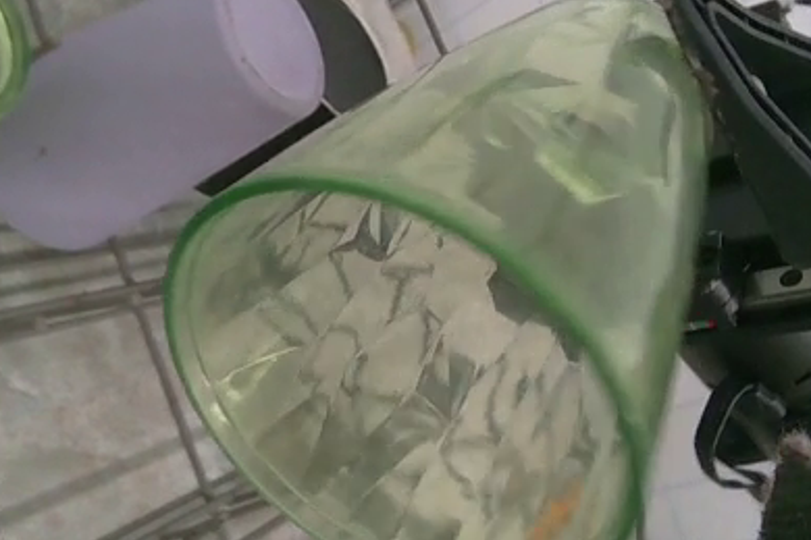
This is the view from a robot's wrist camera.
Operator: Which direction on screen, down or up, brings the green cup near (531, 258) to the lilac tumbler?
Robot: Up
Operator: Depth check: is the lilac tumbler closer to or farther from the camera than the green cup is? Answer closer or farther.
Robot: Farther
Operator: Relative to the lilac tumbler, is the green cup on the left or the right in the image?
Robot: Right
